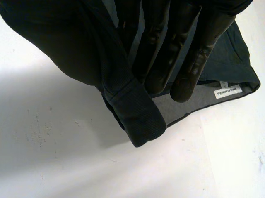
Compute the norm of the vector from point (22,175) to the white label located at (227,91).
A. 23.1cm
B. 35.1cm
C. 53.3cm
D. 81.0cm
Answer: B
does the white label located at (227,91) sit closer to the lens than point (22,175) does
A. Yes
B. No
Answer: B
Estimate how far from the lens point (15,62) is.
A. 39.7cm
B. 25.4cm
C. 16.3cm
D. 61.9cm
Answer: C
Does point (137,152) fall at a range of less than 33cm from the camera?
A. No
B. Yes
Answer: B
